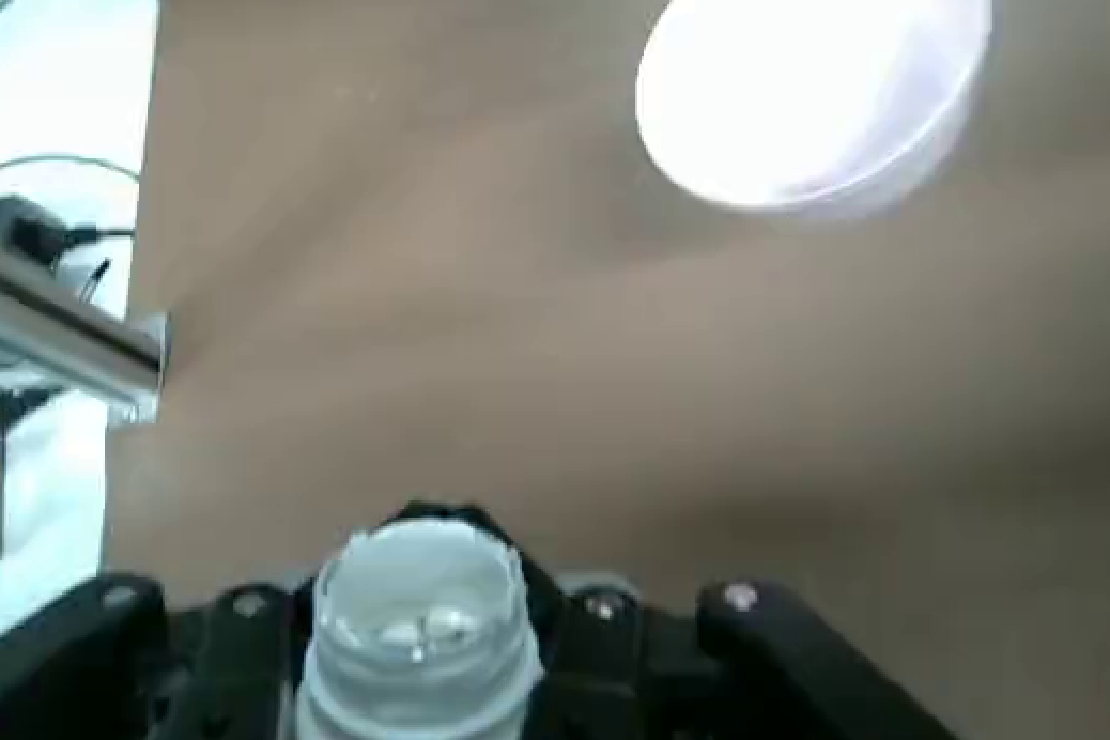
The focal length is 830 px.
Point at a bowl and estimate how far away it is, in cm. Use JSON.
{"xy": [811, 60], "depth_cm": 34.3}
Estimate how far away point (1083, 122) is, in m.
0.453
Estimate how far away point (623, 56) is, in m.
0.563
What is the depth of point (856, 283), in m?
0.452
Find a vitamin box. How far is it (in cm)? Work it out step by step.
Position in the image: (415, 625)
Edges: (309, 641), (537, 641)
Size in the image = 537 - 309 = 228 px
True size ≈ 2.8 cm
Distance from the camera = focal length · true size / size in the image = 830 · 2.8 / 228 = 10.2 cm
